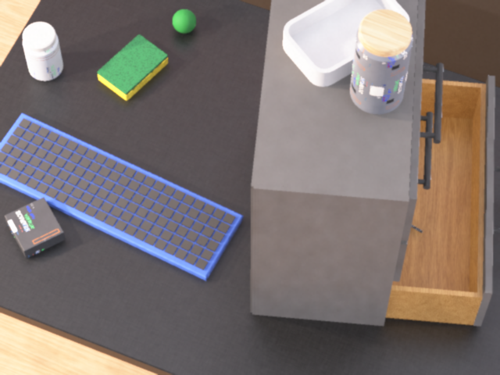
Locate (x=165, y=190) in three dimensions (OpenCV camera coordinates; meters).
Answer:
(-0.142, 0.005, 2.377)

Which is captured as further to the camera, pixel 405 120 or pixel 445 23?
pixel 445 23

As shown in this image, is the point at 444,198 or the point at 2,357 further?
the point at 2,357

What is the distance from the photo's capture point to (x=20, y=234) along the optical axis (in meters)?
2.323

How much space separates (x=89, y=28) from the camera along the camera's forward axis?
8.408 feet

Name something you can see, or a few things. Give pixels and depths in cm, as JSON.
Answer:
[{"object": "box", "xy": [35, 227], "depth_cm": 232.9}, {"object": "tray", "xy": [330, 37], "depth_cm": 204.9}]

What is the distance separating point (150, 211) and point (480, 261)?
0.551m

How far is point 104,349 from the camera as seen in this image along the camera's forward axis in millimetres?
2262

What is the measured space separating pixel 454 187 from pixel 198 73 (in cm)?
49.6

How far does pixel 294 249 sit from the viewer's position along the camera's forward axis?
2072 millimetres

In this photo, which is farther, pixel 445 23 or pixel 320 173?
pixel 445 23

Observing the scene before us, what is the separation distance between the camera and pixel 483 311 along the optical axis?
87.19 inches

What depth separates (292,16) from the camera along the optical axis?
2.071 m

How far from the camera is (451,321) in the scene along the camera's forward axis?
2262 millimetres

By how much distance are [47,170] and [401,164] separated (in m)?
0.711

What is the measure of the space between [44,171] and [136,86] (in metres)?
0.226

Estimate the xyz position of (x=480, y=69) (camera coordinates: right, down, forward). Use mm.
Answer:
(471, -241, 2905)

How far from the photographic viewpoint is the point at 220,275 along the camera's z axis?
2.317 meters
